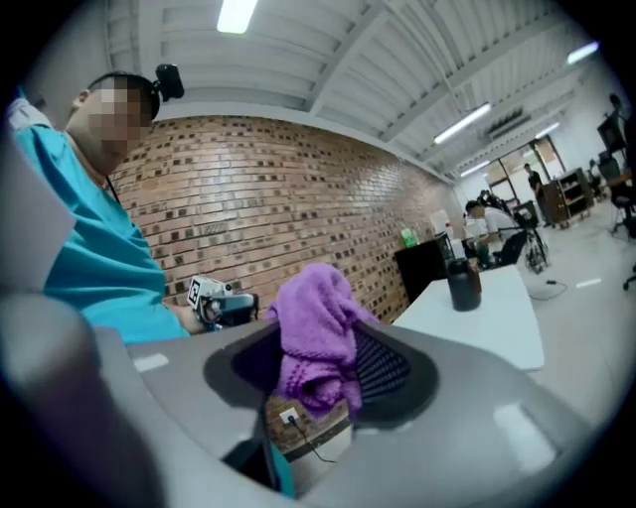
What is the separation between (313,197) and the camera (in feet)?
3.359

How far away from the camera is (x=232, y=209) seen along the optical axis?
2.421 ft

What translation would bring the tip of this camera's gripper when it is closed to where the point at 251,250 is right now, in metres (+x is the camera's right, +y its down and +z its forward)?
(-0.350, -0.045, 0.636)

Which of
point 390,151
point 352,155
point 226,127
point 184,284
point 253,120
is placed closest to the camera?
point 184,284

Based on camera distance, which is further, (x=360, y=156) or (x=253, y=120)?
(x=360, y=156)

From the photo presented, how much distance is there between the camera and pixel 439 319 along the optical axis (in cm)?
50.5

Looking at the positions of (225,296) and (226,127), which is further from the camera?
(226,127)

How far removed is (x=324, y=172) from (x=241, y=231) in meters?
0.811

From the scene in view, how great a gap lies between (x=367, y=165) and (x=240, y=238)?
4.978 feet

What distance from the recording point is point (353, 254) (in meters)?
1.063

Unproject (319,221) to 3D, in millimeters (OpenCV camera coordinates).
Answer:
(-5, -183, 993)

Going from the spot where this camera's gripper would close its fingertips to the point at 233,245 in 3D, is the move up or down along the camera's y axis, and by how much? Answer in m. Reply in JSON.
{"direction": "up", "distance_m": 0.071}

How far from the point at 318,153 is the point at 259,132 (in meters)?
0.516

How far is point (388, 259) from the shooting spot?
1.241 meters

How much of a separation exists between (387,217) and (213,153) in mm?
1537

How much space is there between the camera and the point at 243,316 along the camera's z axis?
0.975ft

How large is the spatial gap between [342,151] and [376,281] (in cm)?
129.2

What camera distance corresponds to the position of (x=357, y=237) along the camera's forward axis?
3.689 feet

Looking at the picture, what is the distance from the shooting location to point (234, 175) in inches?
30.88

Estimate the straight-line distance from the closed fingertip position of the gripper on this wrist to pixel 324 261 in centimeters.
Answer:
82.8

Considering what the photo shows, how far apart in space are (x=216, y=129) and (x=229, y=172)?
17.51 inches

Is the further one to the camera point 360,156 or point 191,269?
point 360,156

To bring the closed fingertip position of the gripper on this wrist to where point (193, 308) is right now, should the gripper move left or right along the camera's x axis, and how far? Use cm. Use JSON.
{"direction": "left", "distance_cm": 30.2}

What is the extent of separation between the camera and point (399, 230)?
146.9 cm

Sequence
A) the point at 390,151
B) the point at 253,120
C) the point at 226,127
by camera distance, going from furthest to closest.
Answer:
the point at 390,151
the point at 253,120
the point at 226,127

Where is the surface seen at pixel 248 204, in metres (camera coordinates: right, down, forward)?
(-0.407, -0.253, 0.792)

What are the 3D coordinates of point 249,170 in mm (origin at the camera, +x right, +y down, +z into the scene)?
(-448, -504, 841)
